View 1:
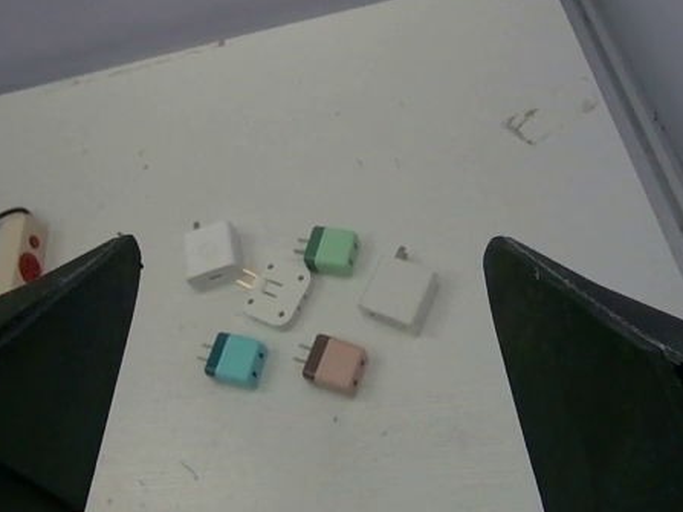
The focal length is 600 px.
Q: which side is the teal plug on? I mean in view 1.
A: Left.
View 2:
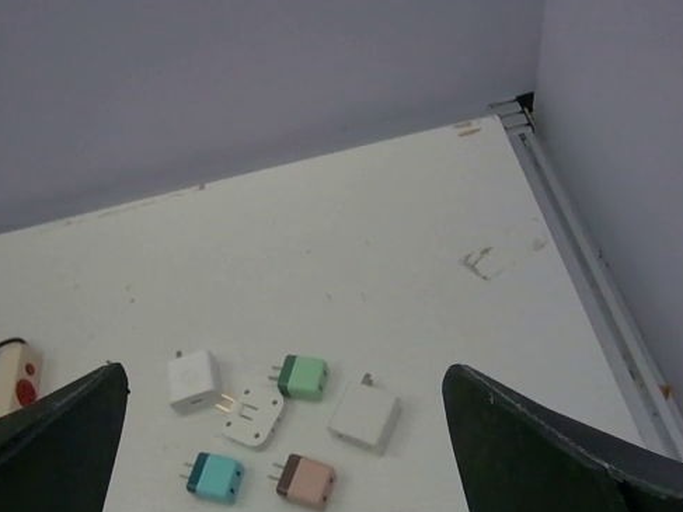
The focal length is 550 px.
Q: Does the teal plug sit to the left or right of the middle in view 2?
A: Left.
